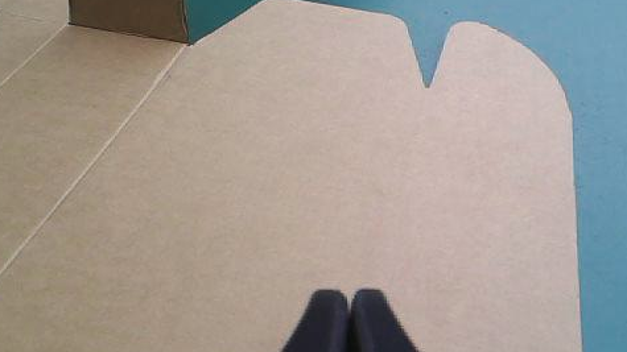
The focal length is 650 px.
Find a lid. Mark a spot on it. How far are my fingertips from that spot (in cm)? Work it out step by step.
Where the fingertips would meet: pixel (346, 335), depth ≈ 12.2 cm
Lid: pixel (314, 170), depth ≈ 39.5 cm
Ahead = object depth - fingertip depth = 39.5 - 12.2 = 27.3 cm
Right of the fingertips ≈ -1.6 cm
Down from the fingertips ≈ -2.8 cm
Total distance = √(ahead² + right² + down²) = √(27.3² + (-1.6)² + (-2.8)²) = 27.5 cm
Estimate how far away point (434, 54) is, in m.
0.504
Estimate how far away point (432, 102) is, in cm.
45.6
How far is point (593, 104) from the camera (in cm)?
46.6
